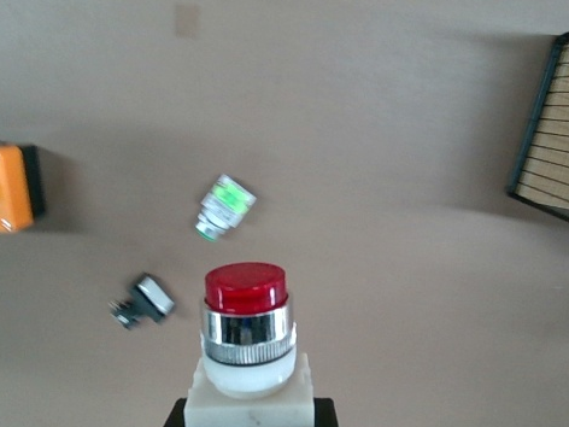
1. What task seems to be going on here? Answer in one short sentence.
A robot or hand-held gripper seems to be handling small parts on a plain surface, perhaps picking them up or sorting them.
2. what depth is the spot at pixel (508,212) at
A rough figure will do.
Around 50 cm.
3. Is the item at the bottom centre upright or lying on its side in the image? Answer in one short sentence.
It appears upright in the image, with its cap at the top.
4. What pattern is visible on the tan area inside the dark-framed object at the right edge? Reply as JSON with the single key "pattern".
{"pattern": "thin dark parallel lines"}
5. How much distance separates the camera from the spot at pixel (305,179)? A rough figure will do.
Around 49 cm.
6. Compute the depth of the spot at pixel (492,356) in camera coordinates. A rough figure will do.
Around 53 cm.
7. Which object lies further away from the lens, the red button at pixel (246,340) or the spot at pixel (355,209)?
The spot at pixel (355,209).
